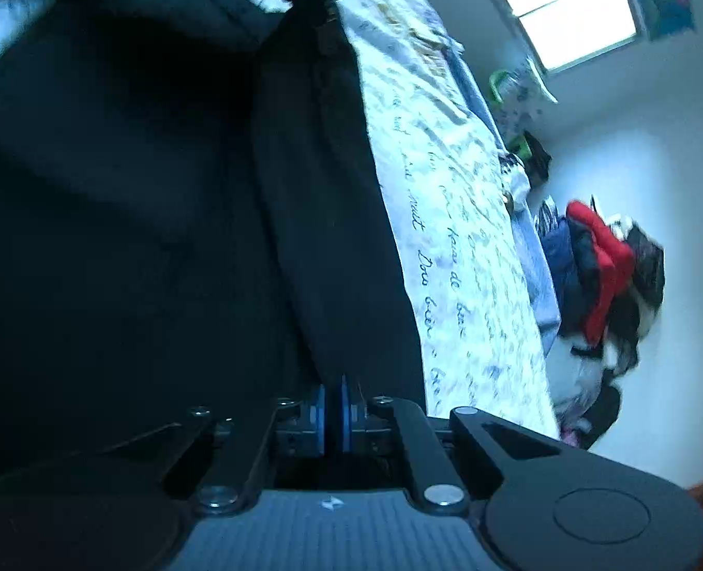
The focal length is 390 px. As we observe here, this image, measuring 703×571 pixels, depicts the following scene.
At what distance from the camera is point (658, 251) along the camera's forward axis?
1548 mm

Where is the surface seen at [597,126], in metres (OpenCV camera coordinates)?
(1.950, -1.255, 2.399)

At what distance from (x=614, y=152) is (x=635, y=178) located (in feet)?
0.916

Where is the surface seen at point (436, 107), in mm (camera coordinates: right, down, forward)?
(139, -286, 565)

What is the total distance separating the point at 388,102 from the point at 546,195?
2597 millimetres

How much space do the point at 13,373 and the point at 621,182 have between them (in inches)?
118.11

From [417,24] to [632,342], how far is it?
6.014 ft

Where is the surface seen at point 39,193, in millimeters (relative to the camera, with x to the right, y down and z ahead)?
(-108, -33, 99)

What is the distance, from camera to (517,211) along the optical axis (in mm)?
963

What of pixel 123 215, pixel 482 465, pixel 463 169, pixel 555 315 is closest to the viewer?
pixel 482 465

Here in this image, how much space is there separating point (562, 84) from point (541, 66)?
23.5 cm

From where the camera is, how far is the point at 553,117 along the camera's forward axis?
2498 millimetres

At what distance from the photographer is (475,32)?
1983mm

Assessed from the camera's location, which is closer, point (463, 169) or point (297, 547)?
point (297, 547)

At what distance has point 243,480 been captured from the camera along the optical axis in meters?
0.059

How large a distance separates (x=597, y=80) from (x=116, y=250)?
326.5cm

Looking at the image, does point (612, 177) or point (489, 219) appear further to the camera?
point (612, 177)

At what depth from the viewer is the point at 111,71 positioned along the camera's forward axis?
131 millimetres

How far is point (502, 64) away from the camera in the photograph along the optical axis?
2.159 m

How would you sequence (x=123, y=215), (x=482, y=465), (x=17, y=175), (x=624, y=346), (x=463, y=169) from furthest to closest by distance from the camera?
(x=624, y=346) → (x=463, y=169) → (x=123, y=215) → (x=17, y=175) → (x=482, y=465)

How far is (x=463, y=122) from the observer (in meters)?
0.666

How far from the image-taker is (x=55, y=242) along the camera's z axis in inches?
4.05

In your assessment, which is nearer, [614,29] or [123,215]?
[123,215]
